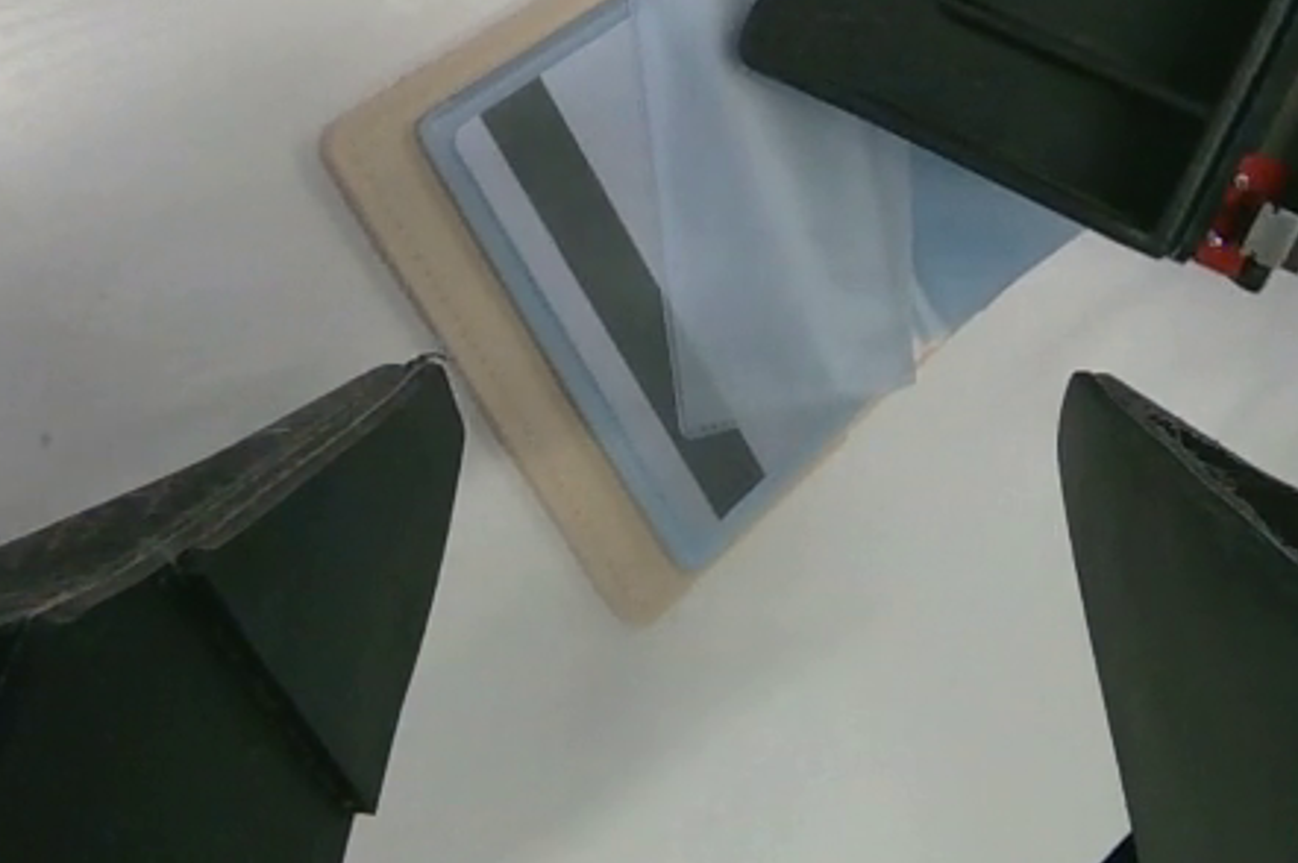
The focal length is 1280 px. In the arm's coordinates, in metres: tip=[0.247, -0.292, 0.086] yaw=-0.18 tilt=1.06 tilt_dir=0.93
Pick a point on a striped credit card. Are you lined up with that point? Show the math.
Striped credit card: at (591, 242)
Going straight down, the gripper lands at: (480, 357)
Error right in the picture ≈ 0.020 m
Error up in the picture ≈ 0.019 m
Picture right, in the arm's axes = (cos(yaw), sin(yaw)) = (cos(-0.18), sin(-0.18)) = (0.984, -0.179)
Picture up, in the arm's axes = (-sin(yaw), cos(yaw)) = (0.179, 0.984)
Move = error right * picture right + error up * picture up = 0.020 * (0.984, -0.179) + 0.019 * (0.179, 0.984) = (0.023, 0.015) m
Target = tip + move = (0.247, -0.292) + (0.023, 0.015) = (0.270, -0.277) m
Distance to move = sqrt(0.023^2 + 0.015^2) = 0.027 m
Lined up (within 0.02 m)? 0.027 >= 0.02, so no
